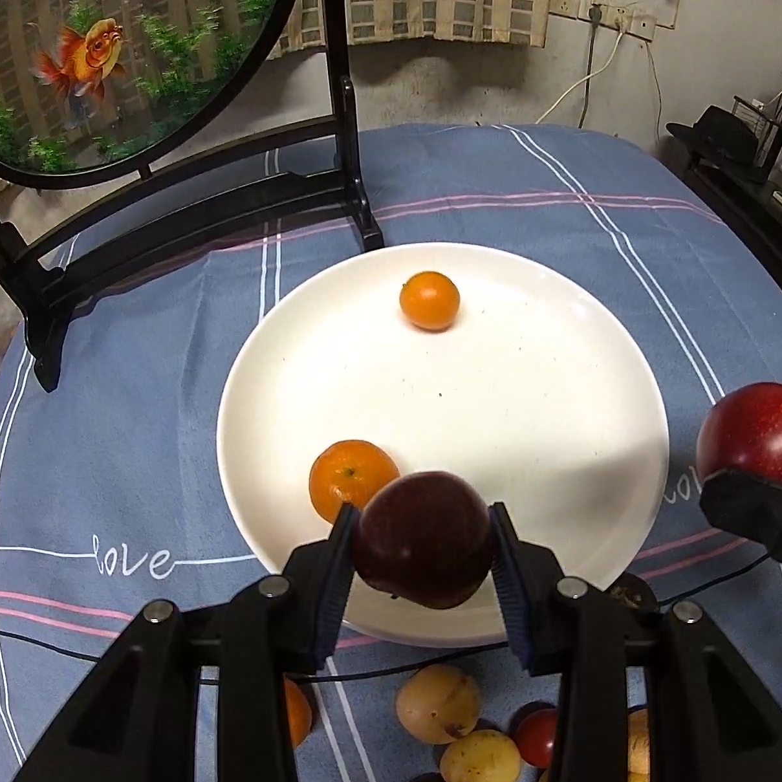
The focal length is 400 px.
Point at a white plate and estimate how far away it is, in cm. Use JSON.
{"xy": [519, 401], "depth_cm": 23.7}
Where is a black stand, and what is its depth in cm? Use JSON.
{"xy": [200, 220], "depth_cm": 28.2}
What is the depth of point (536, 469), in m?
0.216
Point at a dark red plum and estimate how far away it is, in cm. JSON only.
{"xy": [425, 537], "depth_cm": 9.2}
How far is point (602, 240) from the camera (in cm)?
30.6
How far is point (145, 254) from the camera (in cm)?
28.0
